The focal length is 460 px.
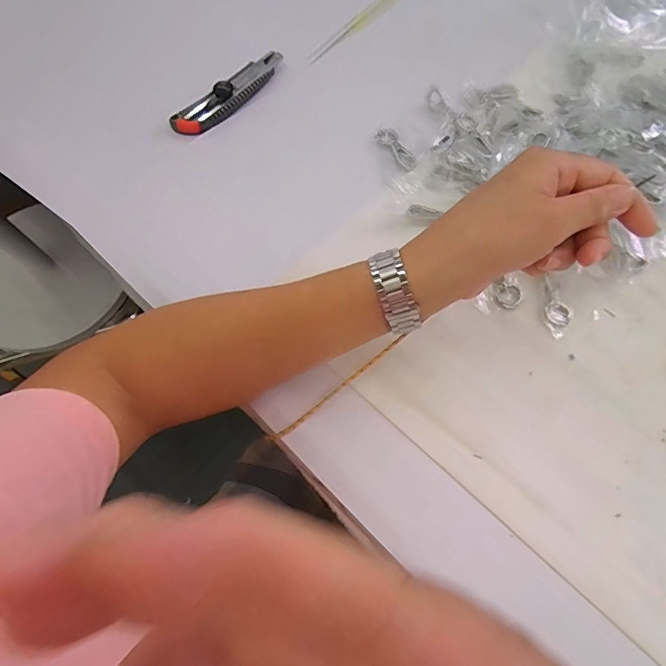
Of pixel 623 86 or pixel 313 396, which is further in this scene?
pixel 623 86

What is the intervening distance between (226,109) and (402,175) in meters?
0.201

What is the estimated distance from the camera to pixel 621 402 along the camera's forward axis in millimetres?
365

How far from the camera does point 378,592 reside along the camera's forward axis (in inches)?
3.32

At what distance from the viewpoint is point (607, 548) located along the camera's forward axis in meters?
0.317

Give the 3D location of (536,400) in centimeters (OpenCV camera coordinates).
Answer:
(16.1, 5.3, 36.8)

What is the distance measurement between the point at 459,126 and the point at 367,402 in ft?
0.989

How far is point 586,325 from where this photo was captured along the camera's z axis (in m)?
0.391

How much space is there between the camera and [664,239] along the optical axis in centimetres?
39.0

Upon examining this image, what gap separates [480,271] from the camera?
29.3 centimetres

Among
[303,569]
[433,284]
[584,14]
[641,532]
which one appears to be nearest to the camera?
[303,569]

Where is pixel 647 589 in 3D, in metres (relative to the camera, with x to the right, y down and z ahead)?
(0.207, 0.168, 0.305)

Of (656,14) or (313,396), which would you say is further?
(656,14)

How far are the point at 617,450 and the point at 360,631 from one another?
341mm

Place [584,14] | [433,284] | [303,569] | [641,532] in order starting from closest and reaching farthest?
[303,569] → [433,284] → [641,532] → [584,14]

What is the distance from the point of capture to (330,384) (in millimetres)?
362

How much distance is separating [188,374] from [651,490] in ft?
1.127

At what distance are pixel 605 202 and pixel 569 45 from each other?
27.8cm

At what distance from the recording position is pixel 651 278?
0.407 metres

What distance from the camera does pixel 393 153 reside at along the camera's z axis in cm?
47.6

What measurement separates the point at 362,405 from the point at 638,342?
0.237m

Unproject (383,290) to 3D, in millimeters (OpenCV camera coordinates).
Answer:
(32, -27, 293)

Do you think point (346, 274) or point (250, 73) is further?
point (250, 73)
